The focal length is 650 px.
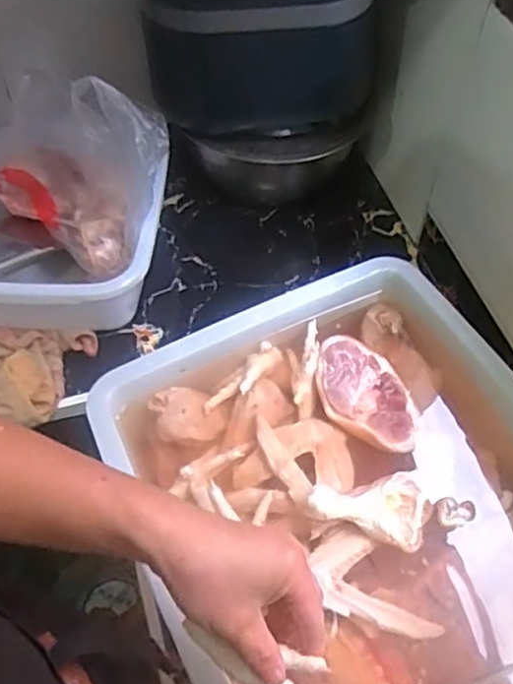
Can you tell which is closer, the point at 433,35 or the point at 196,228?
the point at 433,35

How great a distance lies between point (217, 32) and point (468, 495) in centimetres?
53.0

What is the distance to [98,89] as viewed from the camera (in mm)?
652

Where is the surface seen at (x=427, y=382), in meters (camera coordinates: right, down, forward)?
(0.187, 0.043, 0.690)

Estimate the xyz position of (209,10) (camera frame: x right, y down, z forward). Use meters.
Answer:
(-0.046, -0.336, 0.652)

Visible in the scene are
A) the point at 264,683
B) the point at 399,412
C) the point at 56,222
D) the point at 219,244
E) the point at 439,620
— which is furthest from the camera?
the point at 219,244

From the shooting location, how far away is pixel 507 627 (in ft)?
1.803

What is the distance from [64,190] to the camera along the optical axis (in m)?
0.820

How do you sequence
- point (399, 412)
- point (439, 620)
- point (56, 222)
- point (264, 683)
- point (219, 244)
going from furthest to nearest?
point (219, 244)
point (56, 222)
point (399, 412)
point (439, 620)
point (264, 683)

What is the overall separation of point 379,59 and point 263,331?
32.5 centimetres

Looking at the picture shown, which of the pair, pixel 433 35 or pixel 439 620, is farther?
pixel 433 35

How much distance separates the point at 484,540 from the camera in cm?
58.6

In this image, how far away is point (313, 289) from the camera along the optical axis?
69.2 cm

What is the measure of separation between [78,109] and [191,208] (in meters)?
0.263

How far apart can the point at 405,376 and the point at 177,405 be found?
24.4 cm

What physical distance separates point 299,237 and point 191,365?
0.316 meters

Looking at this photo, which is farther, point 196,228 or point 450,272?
point 196,228

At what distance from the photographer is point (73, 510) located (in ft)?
1.291

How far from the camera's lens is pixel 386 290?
0.702m

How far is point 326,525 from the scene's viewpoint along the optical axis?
1.977 feet

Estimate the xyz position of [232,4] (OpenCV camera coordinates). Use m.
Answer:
(-0.022, -0.337, 0.640)

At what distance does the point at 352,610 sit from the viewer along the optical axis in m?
0.556

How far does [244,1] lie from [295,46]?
2.85 inches
